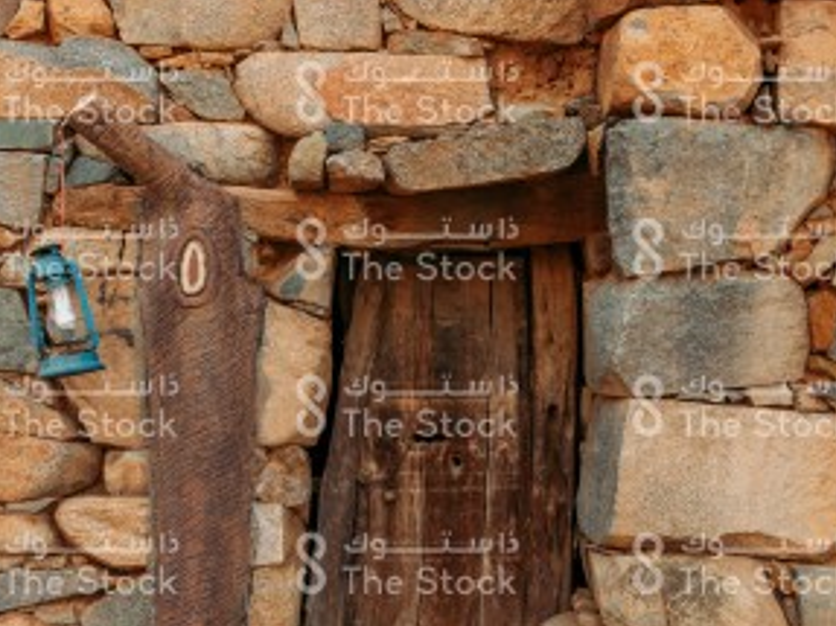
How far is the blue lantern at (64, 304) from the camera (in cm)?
259.0
